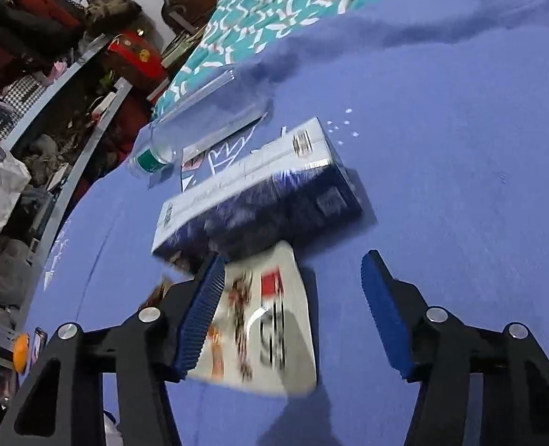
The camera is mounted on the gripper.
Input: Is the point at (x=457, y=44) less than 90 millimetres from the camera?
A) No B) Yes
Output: A
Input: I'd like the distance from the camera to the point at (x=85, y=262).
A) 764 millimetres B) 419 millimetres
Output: B
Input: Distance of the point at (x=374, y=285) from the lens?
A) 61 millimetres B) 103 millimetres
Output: B
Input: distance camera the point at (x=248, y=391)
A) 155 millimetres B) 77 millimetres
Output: A
